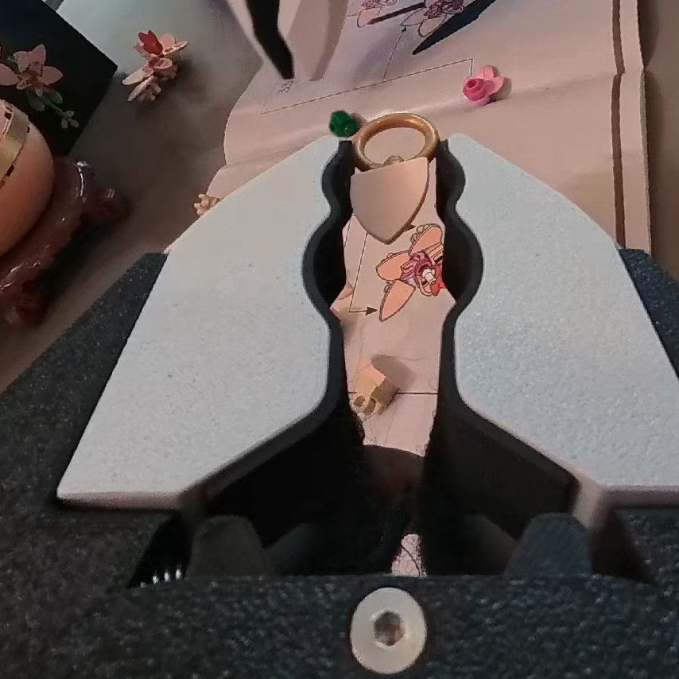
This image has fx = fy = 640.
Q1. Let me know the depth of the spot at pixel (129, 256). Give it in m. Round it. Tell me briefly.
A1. Seen from the camera, the spot at pixel (129, 256) lies at a depth of 0.29m.

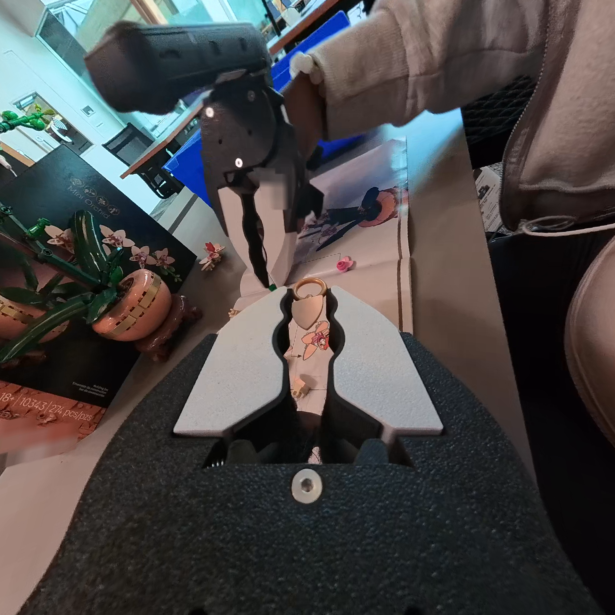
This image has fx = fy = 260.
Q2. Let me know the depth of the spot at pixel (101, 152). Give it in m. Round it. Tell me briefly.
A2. Seen from the camera, the spot at pixel (101, 152) lies at a depth of 3.96m.

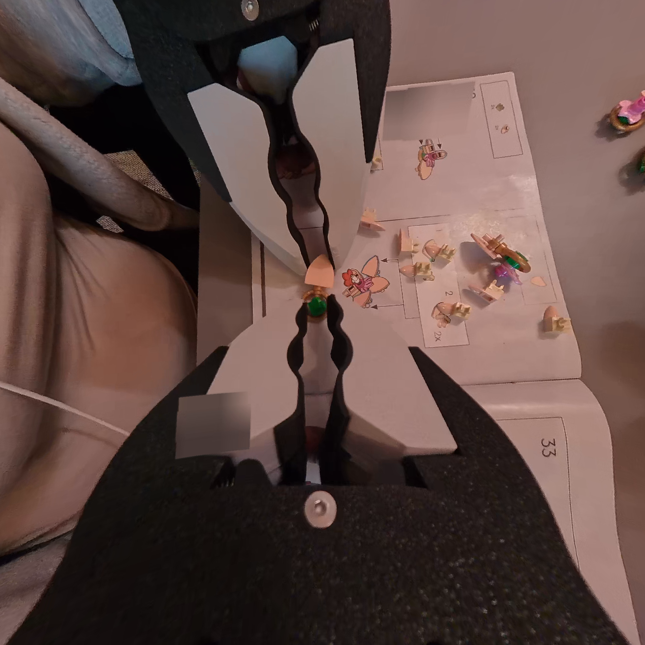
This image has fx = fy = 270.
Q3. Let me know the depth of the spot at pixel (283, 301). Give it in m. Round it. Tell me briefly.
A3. Seen from the camera, the spot at pixel (283, 301) lies at a depth of 0.16m.

